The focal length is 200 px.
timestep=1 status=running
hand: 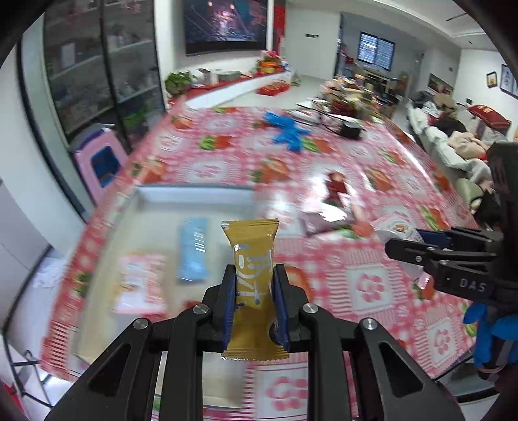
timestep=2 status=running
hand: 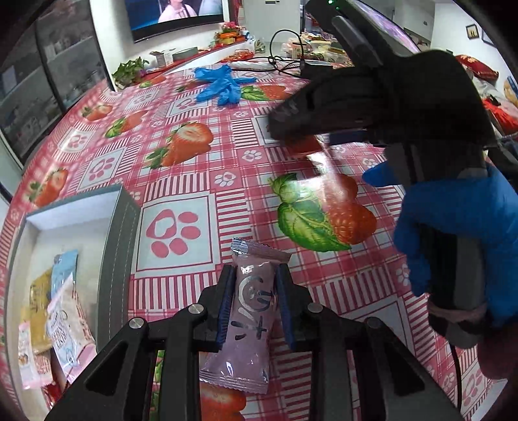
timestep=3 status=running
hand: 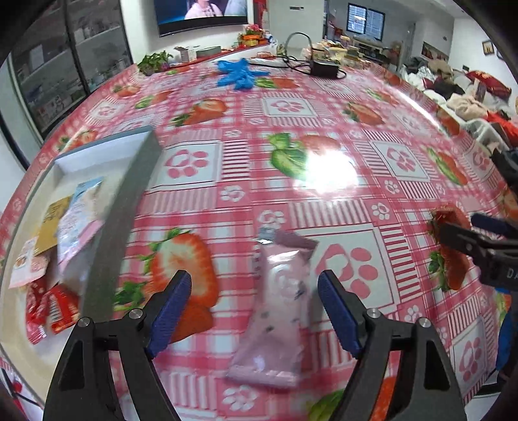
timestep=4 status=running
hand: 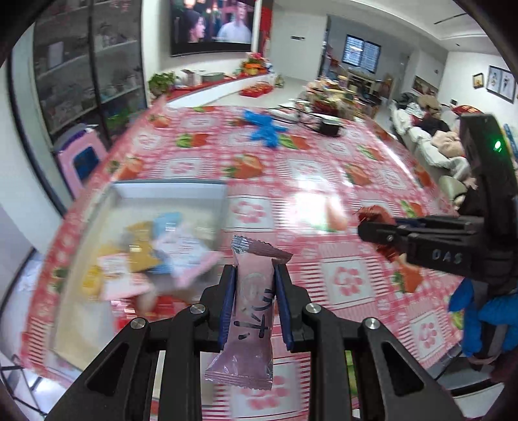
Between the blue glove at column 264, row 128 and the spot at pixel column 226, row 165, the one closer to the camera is the spot at pixel column 226, row 165.
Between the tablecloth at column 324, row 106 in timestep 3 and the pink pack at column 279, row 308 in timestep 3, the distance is 286 millimeters.
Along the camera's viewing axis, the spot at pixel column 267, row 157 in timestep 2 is 190 millimeters out.
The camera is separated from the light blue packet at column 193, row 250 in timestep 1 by 247 millimeters.
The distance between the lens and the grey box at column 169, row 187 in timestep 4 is 294 millimeters.
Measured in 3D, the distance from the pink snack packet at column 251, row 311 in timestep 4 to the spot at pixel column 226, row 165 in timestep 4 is 321 millimeters.
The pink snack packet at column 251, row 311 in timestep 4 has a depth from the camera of 105 millimeters.
